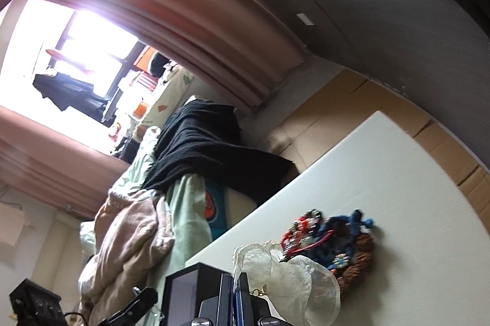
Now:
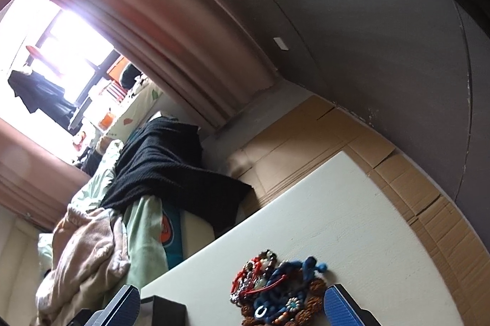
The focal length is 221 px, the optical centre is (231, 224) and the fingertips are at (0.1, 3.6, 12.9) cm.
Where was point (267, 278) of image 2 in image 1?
[314, 235]
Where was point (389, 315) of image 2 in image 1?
[436, 271]
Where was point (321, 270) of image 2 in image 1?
[368, 226]
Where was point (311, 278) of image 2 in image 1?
[358, 233]
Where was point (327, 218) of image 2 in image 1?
[370, 174]
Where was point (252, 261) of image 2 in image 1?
[297, 220]
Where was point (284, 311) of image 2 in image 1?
[332, 268]
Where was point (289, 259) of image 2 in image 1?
[335, 214]
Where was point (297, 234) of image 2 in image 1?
[341, 193]
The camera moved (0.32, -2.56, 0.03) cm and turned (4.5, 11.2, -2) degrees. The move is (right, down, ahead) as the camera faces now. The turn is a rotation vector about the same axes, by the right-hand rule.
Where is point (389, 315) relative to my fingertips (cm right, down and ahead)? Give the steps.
In image 1: (436, 271)
Lens distortion: too large to triangulate
Depth by eye ≈ 14.3 cm
Right of the camera ≈ 13.8 cm
Down from the camera ≈ 8.0 cm
Offset = (right, down, depth) - fingertips = (13.8, 8.0, 14.3) - (0.1, 3.6, 12.9) = (13.7, 4.4, 1.4) cm
Between the fingers? no
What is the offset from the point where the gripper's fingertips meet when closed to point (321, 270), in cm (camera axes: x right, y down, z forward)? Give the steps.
In image 1: (368, 226)
Lens distortion: too large to triangulate
Depth by eye ≈ 20.4 cm
Right of the camera ≈ 9.1 cm
Down from the camera ≈ 4.7 cm
Offset = (right, down, depth) - fingertips = (9.1, 4.7, 20.4) - (0.1, 3.6, 12.9) = (9.0, 1.1, 7.5) cm
Between the fingers? no
